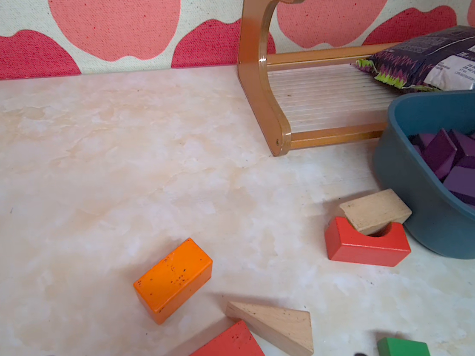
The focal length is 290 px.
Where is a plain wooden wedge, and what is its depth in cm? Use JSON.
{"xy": [277, 328], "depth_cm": 20.1}
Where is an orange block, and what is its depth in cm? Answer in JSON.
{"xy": [172, 279], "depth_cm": 22.1}
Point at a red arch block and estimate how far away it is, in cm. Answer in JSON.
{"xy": [367, 244], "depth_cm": 24.1}
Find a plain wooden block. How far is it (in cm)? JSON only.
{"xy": [374, 215], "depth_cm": 25.6}
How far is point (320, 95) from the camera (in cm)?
41.1
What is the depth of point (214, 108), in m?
0.396
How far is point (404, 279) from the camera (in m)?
0.252
